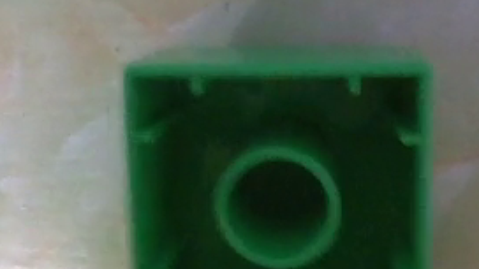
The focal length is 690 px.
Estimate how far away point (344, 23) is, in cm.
9.1
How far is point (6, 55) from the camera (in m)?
0.097
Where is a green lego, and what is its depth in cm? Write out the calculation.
Location: (282, 229)
Endpoints: (134, 261), (430, 261)
Span in pixels = 430 − 134 = 296 px
Physical span ≈ 3.2 cm
Distance from the camera = focal length × physical span / span in pixels = 690 × 3.2 / 296 = 7.5 cm
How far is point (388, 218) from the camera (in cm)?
8.1
